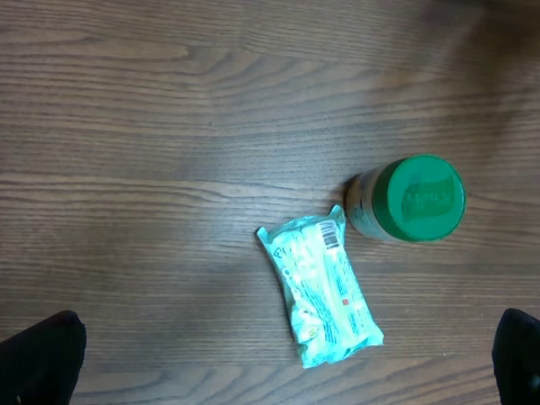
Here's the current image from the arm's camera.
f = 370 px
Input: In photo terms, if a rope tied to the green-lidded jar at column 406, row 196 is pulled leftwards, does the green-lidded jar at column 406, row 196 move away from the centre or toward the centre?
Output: toward the centre
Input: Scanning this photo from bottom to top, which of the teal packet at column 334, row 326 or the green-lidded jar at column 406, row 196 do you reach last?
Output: the green-lidded jar
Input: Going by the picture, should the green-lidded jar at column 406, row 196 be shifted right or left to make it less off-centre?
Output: left
